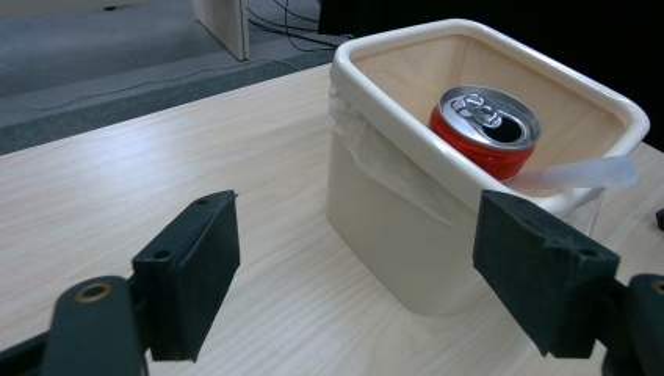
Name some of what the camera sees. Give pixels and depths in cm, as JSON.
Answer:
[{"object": "pale plastic strip", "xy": [577, 173], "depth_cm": 13.9}]

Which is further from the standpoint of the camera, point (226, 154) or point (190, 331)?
point (226, 154)

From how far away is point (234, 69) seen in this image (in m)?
1.606

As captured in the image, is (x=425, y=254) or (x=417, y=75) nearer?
(x=425, y=254)

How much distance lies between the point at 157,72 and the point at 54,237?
148.6 centimetres

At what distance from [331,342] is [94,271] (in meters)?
0.185

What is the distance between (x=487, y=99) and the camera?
0.188 metres

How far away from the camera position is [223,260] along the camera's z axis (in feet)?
0.288

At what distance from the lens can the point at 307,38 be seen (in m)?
1.887

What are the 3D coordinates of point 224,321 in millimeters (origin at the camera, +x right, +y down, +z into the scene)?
(-77, 95, 242)

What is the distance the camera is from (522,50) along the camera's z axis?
0.840 feet

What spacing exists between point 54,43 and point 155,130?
1.766m

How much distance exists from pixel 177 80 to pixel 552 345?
5.526 ft

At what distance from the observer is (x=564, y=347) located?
6.9cm

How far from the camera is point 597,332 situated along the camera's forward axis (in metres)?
0.067

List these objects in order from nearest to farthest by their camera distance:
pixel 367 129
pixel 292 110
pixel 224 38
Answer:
pixel 367 129, pixel 292 110, pixel 224 38

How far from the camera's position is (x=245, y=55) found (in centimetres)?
166.3

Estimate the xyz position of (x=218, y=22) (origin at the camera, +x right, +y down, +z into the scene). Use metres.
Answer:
(-0.573, -0.835, 1.704)
